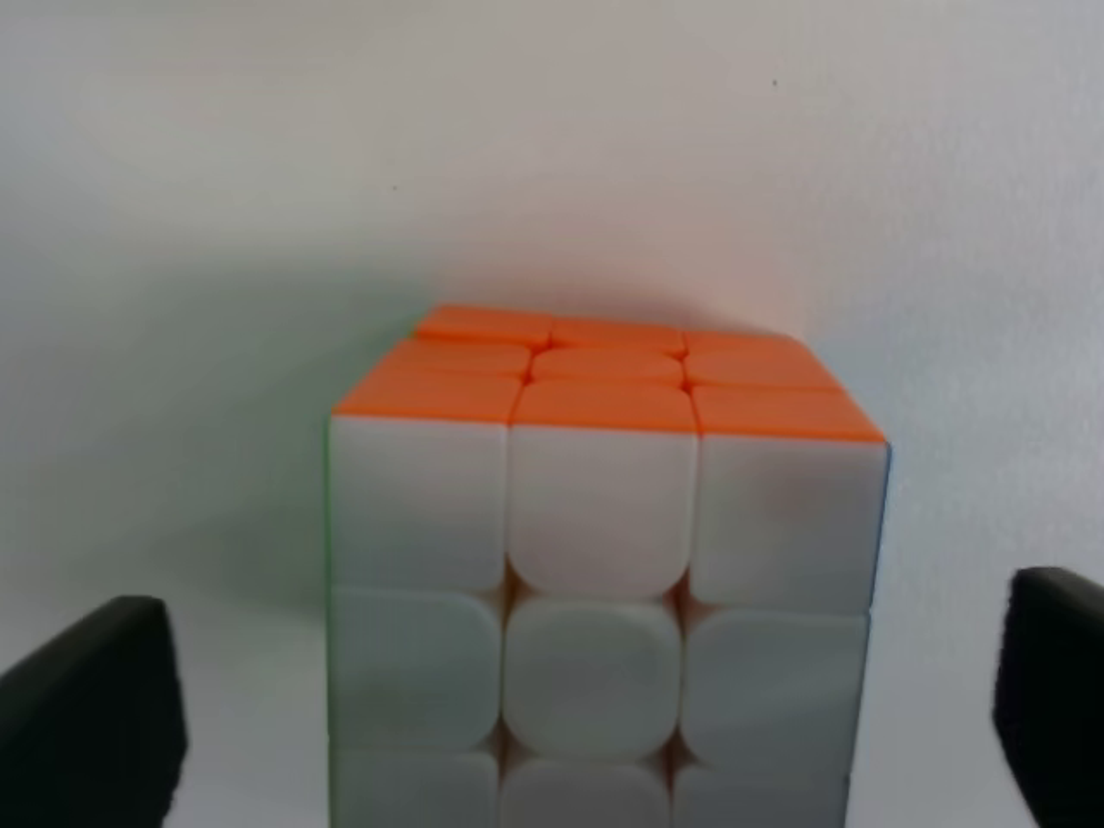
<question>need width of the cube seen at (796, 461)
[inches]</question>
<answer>0.7 in</answer>
